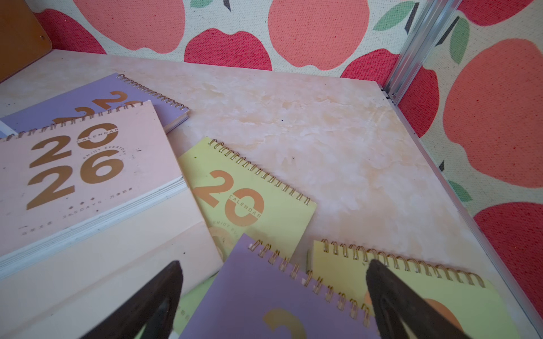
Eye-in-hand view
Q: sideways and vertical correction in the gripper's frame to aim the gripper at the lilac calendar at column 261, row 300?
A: left by 0.9 cm, then down by 4.6 cm
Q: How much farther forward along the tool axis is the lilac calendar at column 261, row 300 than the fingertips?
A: 1.3 cm
